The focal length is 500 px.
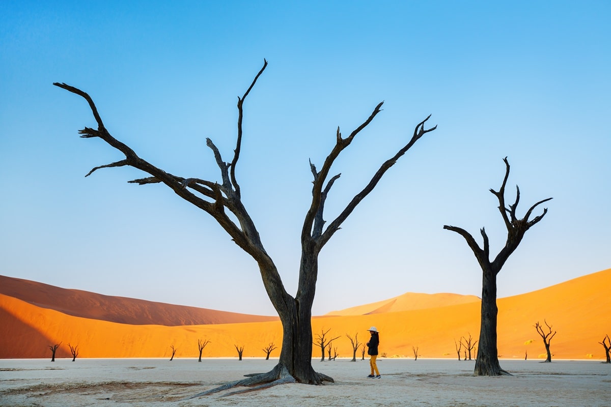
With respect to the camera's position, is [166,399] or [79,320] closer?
[166,399]

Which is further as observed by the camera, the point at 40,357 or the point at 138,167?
the point at 40,357

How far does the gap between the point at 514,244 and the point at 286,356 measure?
9.49 meters

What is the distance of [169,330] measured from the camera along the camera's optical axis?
220 ft

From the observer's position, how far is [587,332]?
142 ft

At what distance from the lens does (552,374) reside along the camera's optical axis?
17859 mm

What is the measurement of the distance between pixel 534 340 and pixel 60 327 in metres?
53.1

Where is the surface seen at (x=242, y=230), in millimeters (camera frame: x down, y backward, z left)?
(676, -12430, 1561)

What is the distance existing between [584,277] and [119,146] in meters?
61.5

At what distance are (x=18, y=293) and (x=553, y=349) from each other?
248 ft

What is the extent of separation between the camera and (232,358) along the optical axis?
48.2 metres

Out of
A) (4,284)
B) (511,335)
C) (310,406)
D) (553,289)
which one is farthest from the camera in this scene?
(4,284)

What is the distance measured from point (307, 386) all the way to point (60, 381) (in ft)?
28.9

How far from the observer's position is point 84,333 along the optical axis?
61781 millimetres

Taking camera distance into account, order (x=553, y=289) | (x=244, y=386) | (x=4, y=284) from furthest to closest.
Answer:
1. (x=4, y=284)
2. (x=553, y=289)
3. (x=244, y=386)

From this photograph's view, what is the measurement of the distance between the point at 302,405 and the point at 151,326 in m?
65.2

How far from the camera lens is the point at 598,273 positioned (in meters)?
57.5

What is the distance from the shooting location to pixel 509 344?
47.1m

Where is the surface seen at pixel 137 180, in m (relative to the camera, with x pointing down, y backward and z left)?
(-0.51, -11.26, 3.78)

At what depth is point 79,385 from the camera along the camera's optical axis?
13.3 m

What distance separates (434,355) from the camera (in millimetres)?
49938

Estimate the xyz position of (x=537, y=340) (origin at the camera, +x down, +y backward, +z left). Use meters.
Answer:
(12.55, -45.81, -21.26)
